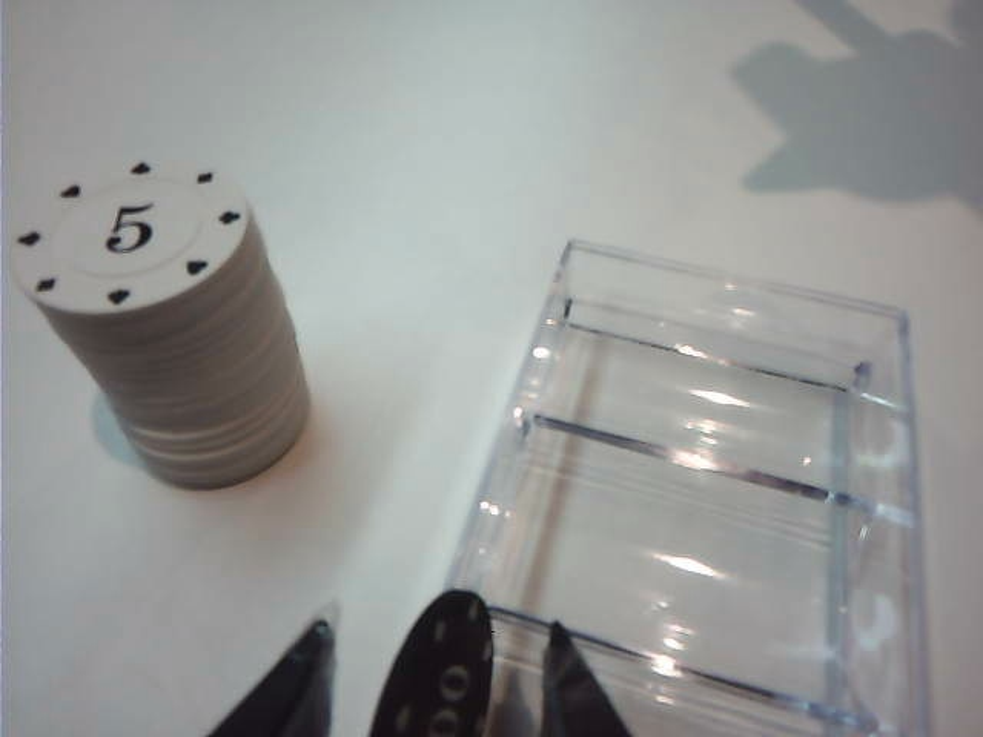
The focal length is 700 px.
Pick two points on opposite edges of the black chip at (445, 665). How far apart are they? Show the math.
Real size ≈ 1.5 cm
Opposite edges: (396, 661), (492, 670)
Size in the image = √((492 − 396)² + (670 − 661)²) = 96 px
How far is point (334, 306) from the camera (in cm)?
18.1
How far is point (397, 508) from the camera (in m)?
0.148
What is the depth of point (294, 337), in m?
0.146
